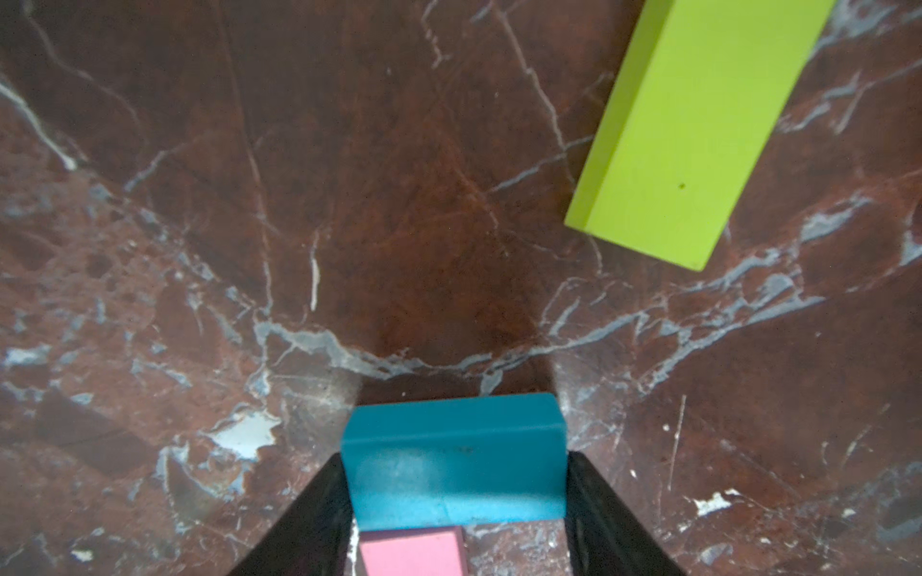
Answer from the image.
Judging by eye, the green block near x=715, y=58 is 6 cm from the camera.
In real life, the blue block near x=446, y=462 is about 6 cm long.
Judging by eye, the blue block near x=446, y=462 is 9 cm from the camera.
